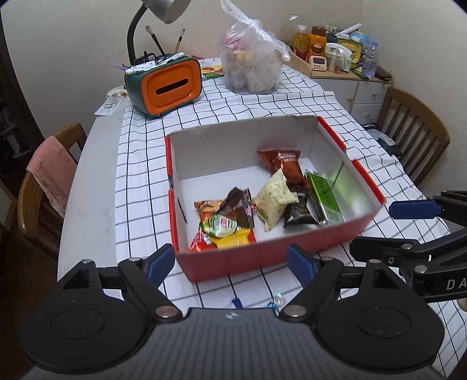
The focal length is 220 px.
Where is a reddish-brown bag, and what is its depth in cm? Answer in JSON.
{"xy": [284, 163], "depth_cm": 36.2}
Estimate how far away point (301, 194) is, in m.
0.37
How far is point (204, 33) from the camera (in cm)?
77.0
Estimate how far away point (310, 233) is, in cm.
22.4
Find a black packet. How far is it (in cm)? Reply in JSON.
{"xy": [299, 211], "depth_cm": 32.5}
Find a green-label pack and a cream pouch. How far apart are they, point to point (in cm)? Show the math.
Green-label pack: pixel (220, 225), depth ≈ 29.7 cm
Cream pouch: pixel (274, 199), depth ≈ 31.5 cm
Offset across the image ≈ 8.5 cm
Depth offset = 31.5 - 29.7 = 1.8 cm
Total distance = √(offset across the image² + depth offset²) = √(8.5² + 1.8²) = 8.7 cm
